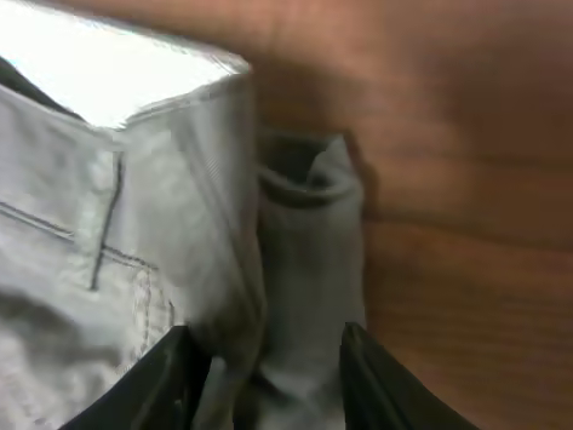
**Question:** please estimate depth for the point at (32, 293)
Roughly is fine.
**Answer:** 0.16m

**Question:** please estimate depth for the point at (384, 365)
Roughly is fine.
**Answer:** 0.07m

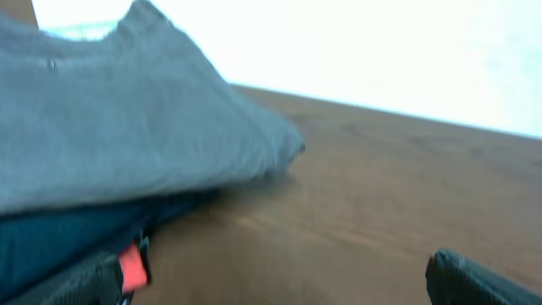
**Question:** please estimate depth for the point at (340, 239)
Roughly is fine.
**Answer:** 0.33m

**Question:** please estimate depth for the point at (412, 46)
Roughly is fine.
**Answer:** 0.53m

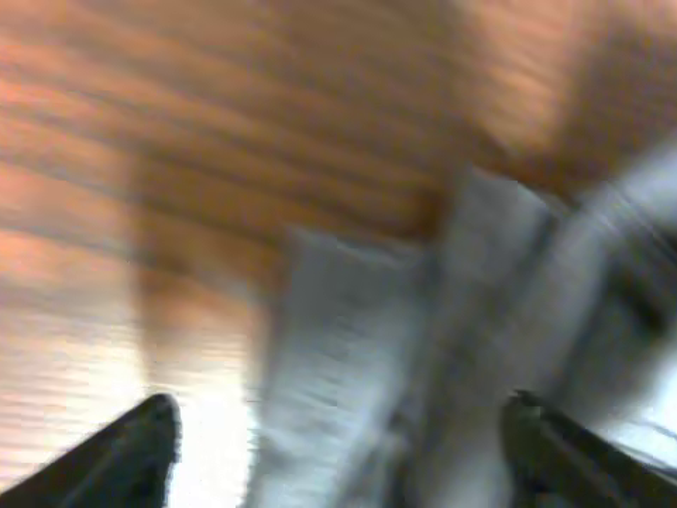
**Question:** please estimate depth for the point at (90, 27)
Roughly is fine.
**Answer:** 0.12m

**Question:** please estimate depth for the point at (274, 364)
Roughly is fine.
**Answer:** 0.14m

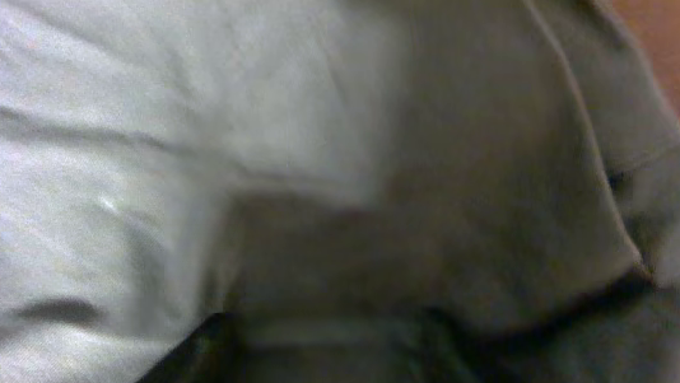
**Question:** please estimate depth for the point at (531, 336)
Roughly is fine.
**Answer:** 0.10m

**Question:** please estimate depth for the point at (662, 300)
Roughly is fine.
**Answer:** 0.10m

